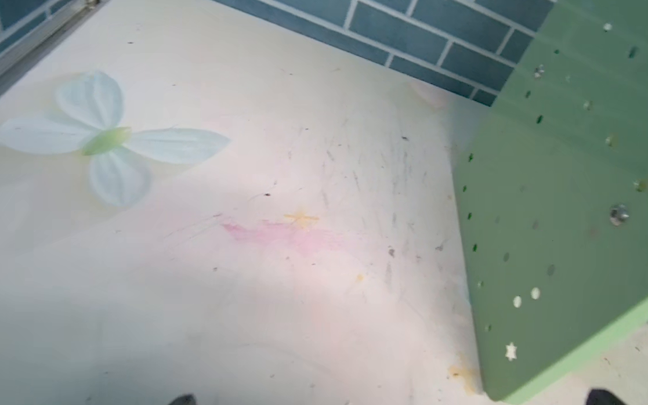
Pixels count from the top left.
[request] How far back from the lens is the surface at (533,17)?
[reply] 42.2 centimetres.
[request] How far do you reckon the surface at (118,49) is from the surface at (384,35)?
[reply] 27.3 centimetres.
[request] Range to the surface at (185,242)?
[reply] 23.6 centimetres.
[request] how far away is the surface at (107,315) from the camera in this shot
[reply] 20.2 centimetres.
